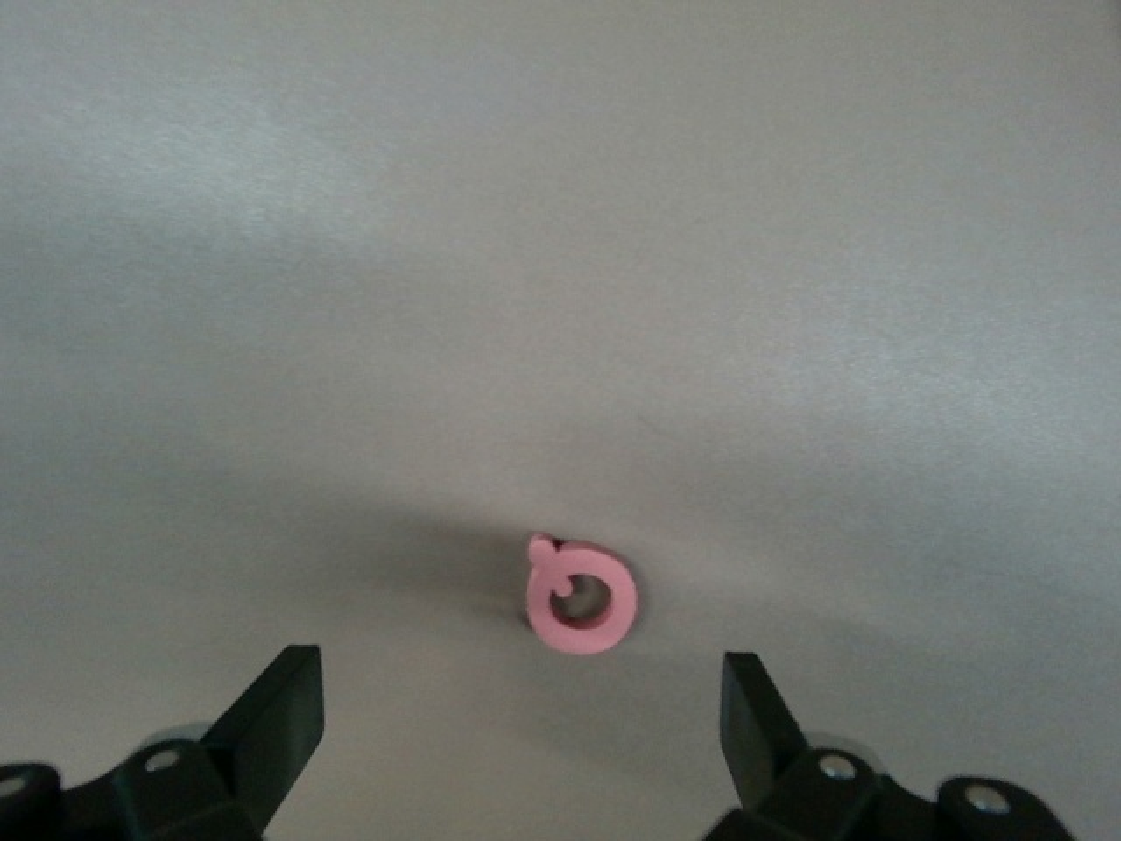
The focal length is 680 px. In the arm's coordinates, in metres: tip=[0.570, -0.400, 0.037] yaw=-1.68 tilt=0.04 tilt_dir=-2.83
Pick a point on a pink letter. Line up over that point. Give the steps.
Pink letter: pixel (578, 596)
Going straight down, the gripper lands at: (529, 626)
Offset right in the image ≈ 0.015 m
Offset up in the image ≈ 0.007 m
Image right, in the arm's axes = (cos(yaw), sin(yaw)) = (cos(-1.68), sin(-1.68)) = (-0.109, -0.994)
Image up, in the arm's axes = (-sin(yaw), cos(yaw)) = (0.994, -0.109)
Move = offset right × image right + offset up × image up = 0.015 × (-0.109, -0.994) + 0.007 × (0.994, -0.109) = (0.005, -0.016) m
Target = tip + move = (0.570, -0.400) + (0.005, -0.016) = (0.575, -0.416) m
Distance to move = √(0.005² + (-0.016)²) = 0.017 m
Already lined up (within 0.02 m)? 0.017 < 0.02, so yes
